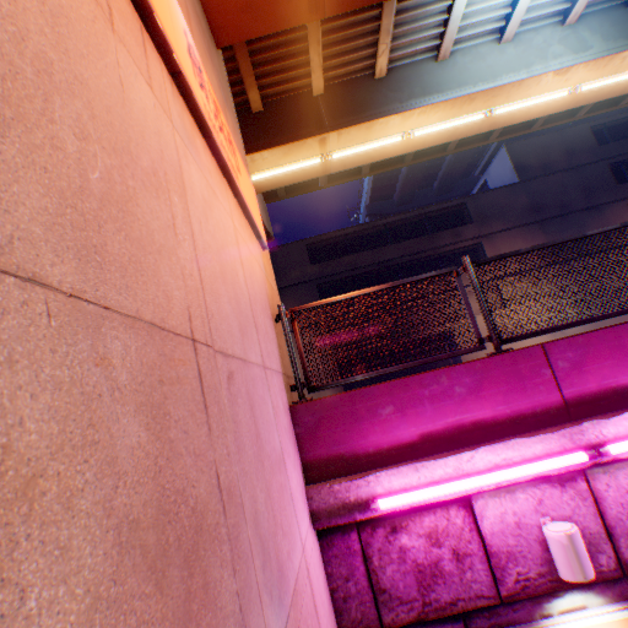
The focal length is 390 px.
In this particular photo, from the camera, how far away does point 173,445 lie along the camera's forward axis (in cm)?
136

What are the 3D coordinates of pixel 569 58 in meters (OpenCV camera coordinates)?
(6.78, -6.84, 10.50)

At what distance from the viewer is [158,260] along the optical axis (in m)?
1.64

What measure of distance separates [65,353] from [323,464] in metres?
3.92

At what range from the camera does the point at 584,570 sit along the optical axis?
369 cm

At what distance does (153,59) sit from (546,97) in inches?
502

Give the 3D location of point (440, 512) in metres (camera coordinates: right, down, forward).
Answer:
(1.31, 2.05, 4.22)

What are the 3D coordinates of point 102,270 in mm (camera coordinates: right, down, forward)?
(-643, -133, 1158)

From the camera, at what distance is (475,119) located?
1146cm

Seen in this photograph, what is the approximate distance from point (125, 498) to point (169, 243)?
3.85 feet

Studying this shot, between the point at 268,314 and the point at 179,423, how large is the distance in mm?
3397

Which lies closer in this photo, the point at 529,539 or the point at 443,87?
the point at 529,539

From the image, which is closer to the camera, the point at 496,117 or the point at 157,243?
the point at 157,243

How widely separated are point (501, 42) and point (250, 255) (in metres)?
10.7

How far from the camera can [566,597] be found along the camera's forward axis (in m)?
4.06

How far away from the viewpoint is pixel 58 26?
4.08ft

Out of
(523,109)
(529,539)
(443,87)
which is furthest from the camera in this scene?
(523,109)

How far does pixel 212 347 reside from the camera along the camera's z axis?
6.95 feet

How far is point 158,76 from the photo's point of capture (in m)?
2.39

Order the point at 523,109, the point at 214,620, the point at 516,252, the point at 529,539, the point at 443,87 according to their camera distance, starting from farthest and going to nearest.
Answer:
the point at 523,109
the point at 443,87
the point at 516,252
the point at 529,539
the point at 214,620

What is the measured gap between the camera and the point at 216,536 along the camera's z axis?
1.54 meters

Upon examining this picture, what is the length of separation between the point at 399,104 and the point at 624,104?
465 inches

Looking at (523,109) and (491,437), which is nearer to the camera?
(491,437)
